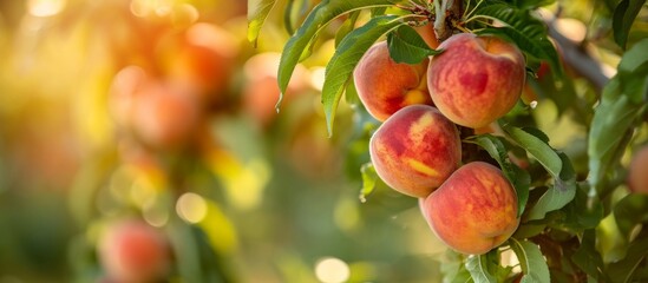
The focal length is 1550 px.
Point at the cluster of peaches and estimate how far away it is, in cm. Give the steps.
Position in the image: (437, 135)
Edge pixels: (425, 33), (470, 252)
Apparent size = √((470 − 425)² + (252 − 33)²) = 224 px
Real size ≈ 16.9 cm
Depth = focal length × real size / apparent size = 1550 × 16.9 / 224 = 116.9 cm
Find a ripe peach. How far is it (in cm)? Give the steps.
Position in the image: (476, 79)
Edge pixels: (432, 98), (523, 58)
Apparent size = √((523 − 432)² + (98 − 58)²) = 99 px
Real size ≈ 7.3 cm
Depth = focal length × real size / apparent size = 1550 × 7.3 / 99 = 114.3 cm
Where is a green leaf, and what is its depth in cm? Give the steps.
Position in the image: (349, 60)
Edge pixels: (328, 135), (381, 15)
Apparent size = √((381 − 328)² + (135 − 15)²) = 131 px
Real size ≈ 9.9 cm
Depth = focal length × real size / apparent size = 1550 × 9.9 / 131 = 117.1 cm
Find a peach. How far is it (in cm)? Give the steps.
Position in the image: (473, 209)
Edge pixels: (434, 232), (511, 185)
Apparent size = √((511 − 434)² + (232 − 185)²) = 90 px
Real size ≈ 6.8 cm
Depth = focal length × real size / apparent size = 1550 × 6.8 / 90 = 117.1 cm
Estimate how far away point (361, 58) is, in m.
1.20
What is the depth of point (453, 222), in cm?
117.7
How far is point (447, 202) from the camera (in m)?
1.18
